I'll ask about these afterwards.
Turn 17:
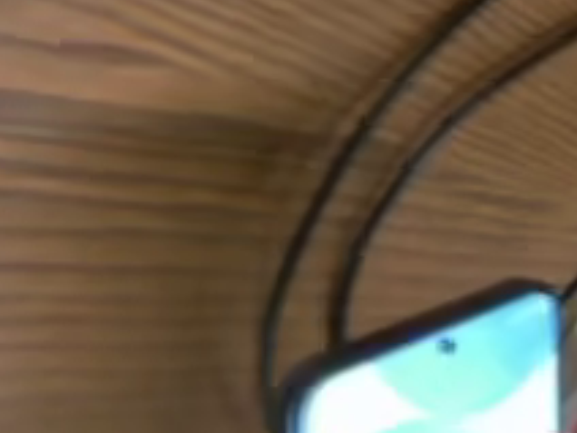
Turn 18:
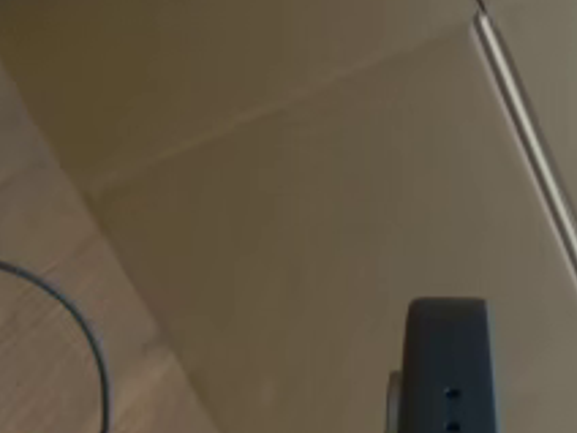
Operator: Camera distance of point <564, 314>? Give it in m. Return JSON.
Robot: {"estimate_m": 0.899}
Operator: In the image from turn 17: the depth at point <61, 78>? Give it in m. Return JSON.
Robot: {"estimate_m": 0.198}
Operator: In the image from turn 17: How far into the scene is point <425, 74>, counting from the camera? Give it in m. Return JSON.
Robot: {"estimate_m": 0.257}
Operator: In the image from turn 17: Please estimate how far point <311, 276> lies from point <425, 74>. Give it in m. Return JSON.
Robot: {"estimate_m": 0.073}
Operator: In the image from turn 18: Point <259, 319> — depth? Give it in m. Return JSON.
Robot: {"estimate_m": 0.950}
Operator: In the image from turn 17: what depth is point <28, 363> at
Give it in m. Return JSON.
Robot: {"estimate_m": 0.241}
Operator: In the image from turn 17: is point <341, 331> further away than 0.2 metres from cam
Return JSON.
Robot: {"estimate": true}
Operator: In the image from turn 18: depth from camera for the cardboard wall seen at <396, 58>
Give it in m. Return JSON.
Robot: {"estimate_m": 0.855}
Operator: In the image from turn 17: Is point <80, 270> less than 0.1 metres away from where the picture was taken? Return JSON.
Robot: {"estimate": false}
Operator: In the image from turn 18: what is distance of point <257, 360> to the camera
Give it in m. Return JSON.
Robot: {"estimate_m": 0.963}
